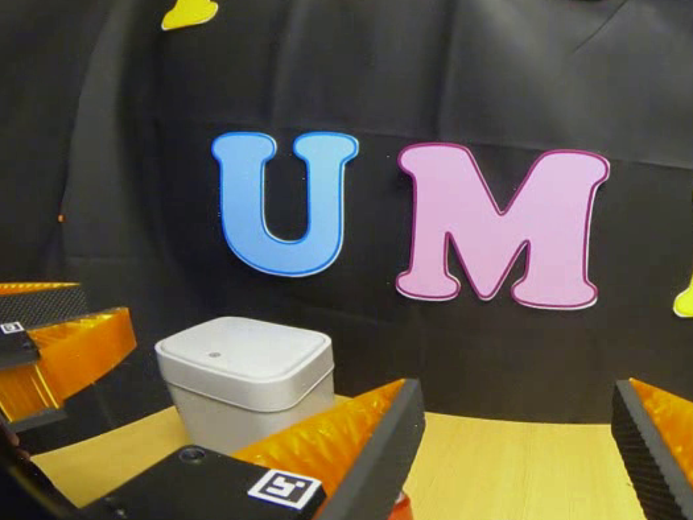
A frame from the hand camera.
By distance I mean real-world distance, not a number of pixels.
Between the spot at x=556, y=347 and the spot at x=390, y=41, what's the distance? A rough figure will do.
803 millimetres

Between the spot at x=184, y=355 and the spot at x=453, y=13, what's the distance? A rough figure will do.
816 millimetres

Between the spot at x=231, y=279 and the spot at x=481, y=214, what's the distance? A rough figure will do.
554 millimetres

